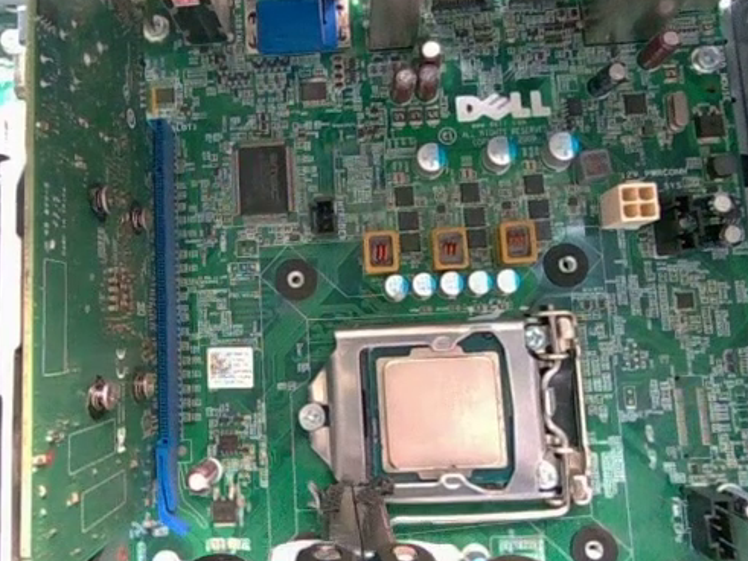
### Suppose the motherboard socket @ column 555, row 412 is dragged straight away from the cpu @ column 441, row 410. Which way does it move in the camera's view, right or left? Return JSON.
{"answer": "right"}

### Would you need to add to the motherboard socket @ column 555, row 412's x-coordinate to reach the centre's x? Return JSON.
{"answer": "no"}

